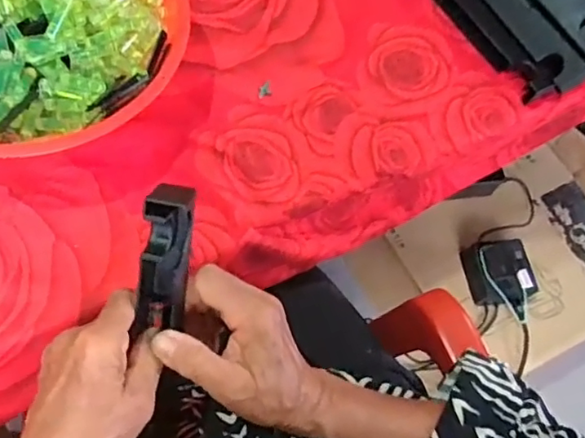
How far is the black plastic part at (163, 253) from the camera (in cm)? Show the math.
Opposite edges: (173, 184), (157, 330)
True size ≈ 8.8 cm
Apparent size = √((173 - 157)² + (330 - 184)²) = 147 px
Focal length ≈ 580 px
Distance = focal length × true size / apparent size = 580 × 8.8 / 147 = 34.7 cm
